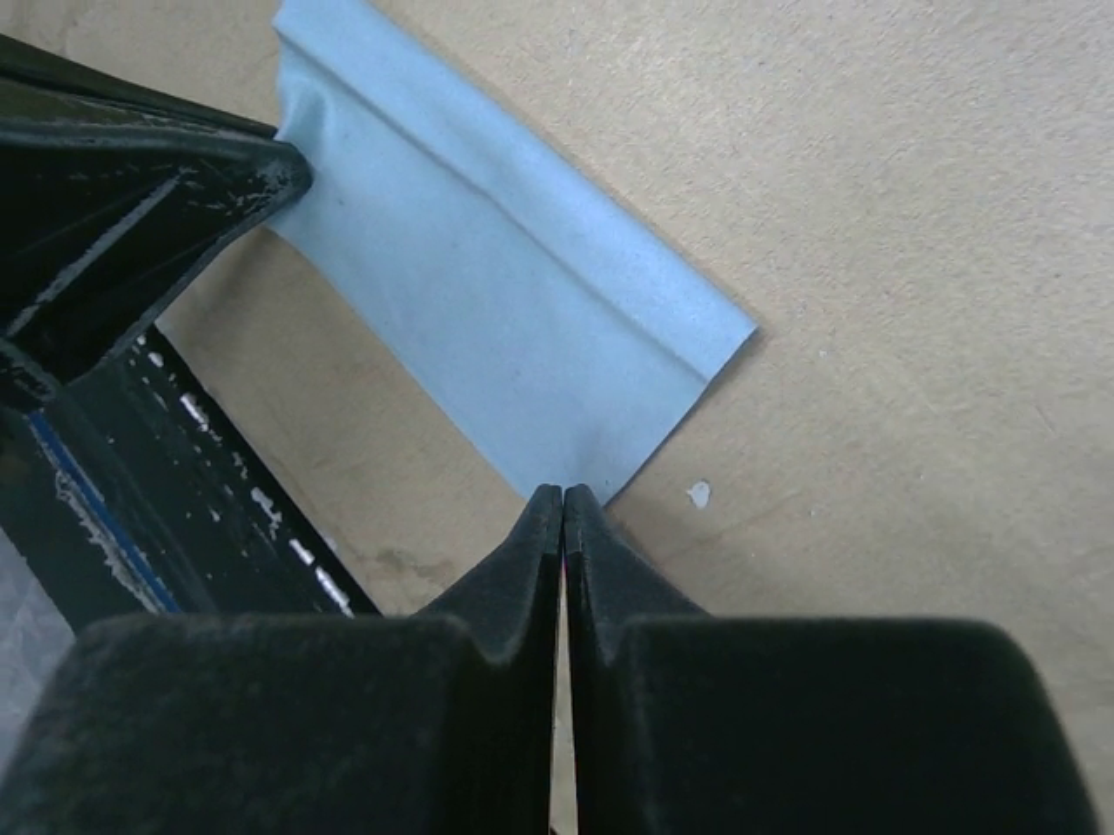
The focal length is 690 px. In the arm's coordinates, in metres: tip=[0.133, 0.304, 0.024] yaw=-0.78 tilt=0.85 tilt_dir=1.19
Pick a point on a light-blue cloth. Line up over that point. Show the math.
Light-blue cloth: at (559, 331)
Going straight down, the gripper lands at: (591, 484)
Error right in the picture ≈ -0.007 m
Error up in the picture ≈ 0.037 m
Picture right, in the arm's axes = (cos(yaw), sin(yaw)) = (cos(-0.78), sin(-0.78)) = (0.711, -0.703)
Picture up, in the arm's axes = (-sin(yaw), cos(yaw)) = (0.703, 0.711)
Move = error right * picture right + error up * picture up = -0.007 * (0.711, -0.703) + 0.037 * (0.703, 0.711) = (0.021, 0.031) m
New position = tip + move = (0.133, 0.304) + (0.021, 0.031) = (0.154, 0.335) m
Length of the move = sqrt(0.021^2 + 0.031^2) = 0.037 m
Lined up before the move (within 0.02 m)? 0.037 >= 0.02, so no
